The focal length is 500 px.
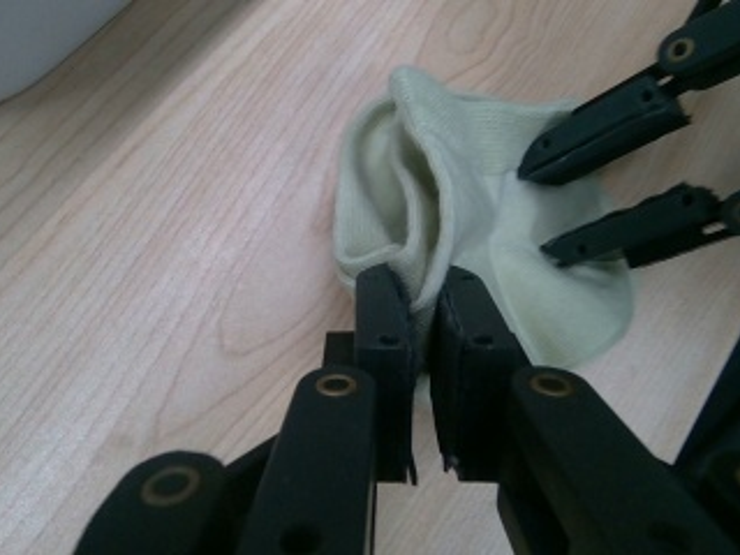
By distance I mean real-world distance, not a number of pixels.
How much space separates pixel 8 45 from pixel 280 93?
0.070 metres

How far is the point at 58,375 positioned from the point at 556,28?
187 millimetres

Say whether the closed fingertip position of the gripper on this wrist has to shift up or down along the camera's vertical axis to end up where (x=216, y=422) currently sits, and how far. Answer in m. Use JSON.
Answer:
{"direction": "down", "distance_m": 0.031}

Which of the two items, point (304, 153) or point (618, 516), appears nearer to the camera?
point (618, 516)

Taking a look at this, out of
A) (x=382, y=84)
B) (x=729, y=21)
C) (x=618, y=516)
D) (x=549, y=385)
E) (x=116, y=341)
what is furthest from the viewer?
(x=382, y=84)

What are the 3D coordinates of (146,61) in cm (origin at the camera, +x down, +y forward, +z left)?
(-6.4, 14.7, 6.6)

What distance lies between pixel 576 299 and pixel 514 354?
0.057 m

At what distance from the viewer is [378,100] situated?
0.433 feet

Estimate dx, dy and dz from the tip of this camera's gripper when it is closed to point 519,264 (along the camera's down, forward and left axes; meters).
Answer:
(-0.011, 0.009, -0.028)

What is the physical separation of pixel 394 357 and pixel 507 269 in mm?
60

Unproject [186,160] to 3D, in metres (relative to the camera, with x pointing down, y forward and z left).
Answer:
(-0.034, 0.144, 0.053)

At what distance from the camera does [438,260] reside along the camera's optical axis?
3.91 inches

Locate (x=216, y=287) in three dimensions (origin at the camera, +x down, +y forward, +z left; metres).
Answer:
(0.003, 0.139, 0.043)

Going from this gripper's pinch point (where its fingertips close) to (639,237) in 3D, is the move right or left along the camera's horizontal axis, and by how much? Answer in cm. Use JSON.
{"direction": "right", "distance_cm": 5.7}

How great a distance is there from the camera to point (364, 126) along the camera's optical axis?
130mm

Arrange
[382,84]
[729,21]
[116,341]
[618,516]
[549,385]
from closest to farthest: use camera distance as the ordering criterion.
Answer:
[618,516] → [549,385] → [729,21] → [116,341] → [382,84]

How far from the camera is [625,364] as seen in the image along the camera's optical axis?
15.5 cm

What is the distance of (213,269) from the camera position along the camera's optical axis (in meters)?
0.140

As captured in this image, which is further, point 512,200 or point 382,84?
point 382,84

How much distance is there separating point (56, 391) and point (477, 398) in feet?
0.368

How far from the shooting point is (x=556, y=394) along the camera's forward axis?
0.220 feet

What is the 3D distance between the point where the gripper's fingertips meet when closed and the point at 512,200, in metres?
0.046

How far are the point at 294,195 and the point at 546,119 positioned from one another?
7.2 cm

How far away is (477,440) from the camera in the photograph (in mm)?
77

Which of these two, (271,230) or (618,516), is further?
(271,230)

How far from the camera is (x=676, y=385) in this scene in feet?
0.515

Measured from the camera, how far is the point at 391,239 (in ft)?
0.388
